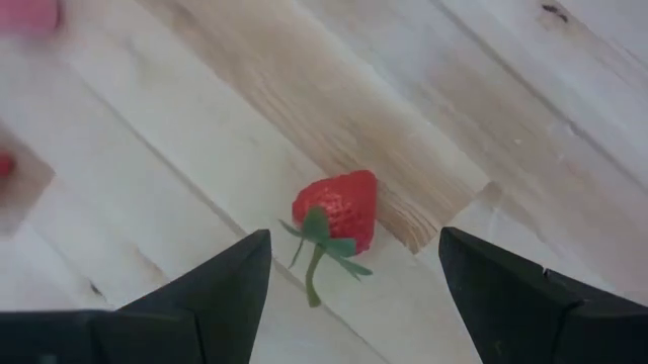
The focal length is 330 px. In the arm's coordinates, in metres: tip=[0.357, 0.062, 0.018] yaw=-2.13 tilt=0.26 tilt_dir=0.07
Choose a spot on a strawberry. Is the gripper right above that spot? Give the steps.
Strawberry: at (336, 211)
Spot straight below the gripper: (358, 233)
Gap right in the image ≈ -0.008 m
Gap up in the image ≈ 0.008 m
Image right, in the arm's axes = (cos(yaw), sin(yaw)) = (cos(-2.13), sin(-2.13)) = (-0.531, -0.848)
Image up, in the arm's axes = (-sin(yaw), cos(yaw)) = (0.848, -0.531)
Move = gap right · image right + gap up · image up = -0.008 · (-0.531, -0.848) + 0.008 · (0.848, -0.531) = (0.011, 0.003) m
New position = tip + move = (0.357, 0.062) + (0.011, 0.003) = (0.368, 0.065) m
Length of the move = √(0.011² + 0.003²) = 0.011 m
Lined up (within 0.02 m)? 0.011 < 0.02, so yes
